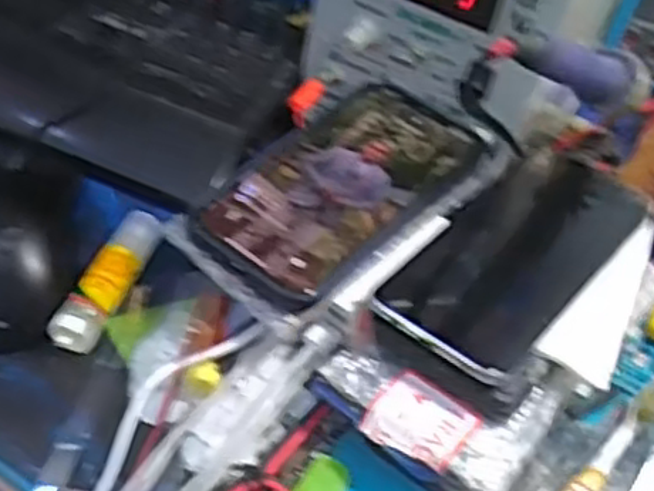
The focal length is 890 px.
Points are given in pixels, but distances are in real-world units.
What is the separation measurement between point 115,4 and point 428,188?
25.1 centimetres

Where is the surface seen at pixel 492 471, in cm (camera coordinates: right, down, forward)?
(6.9, 9.5, 37.3)

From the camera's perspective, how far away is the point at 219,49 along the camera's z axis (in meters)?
0.56

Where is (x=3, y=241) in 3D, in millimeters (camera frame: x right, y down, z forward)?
(-161, -2, 434)

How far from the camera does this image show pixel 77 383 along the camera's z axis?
16.46 inches

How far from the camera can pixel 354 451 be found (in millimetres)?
412

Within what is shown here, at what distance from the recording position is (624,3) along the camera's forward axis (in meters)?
0.58

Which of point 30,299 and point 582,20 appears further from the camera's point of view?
point 582,20

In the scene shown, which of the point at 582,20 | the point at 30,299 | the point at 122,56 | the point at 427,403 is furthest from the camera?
the point at 582,20

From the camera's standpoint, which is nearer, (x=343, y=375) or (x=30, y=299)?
(x=343, y=375)

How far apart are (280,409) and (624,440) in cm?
16.3

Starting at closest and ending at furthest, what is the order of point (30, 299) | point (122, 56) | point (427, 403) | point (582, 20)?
point (427, 403) → point (30, 299) → point (122, 56) → point (582, 20)

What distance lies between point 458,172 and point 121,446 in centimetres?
22.2

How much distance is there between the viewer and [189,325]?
0.45 metres

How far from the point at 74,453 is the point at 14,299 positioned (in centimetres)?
9.0

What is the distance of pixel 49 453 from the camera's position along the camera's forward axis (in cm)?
39.4

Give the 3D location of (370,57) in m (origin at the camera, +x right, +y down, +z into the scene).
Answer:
(0.025, -0.108, 0.527)

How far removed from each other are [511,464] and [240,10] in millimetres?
346

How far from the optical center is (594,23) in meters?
0.60

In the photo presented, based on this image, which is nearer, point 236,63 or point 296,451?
point 296,451

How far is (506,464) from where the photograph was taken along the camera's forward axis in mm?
376

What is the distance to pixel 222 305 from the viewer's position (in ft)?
1.48

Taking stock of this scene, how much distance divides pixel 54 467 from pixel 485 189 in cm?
26.1
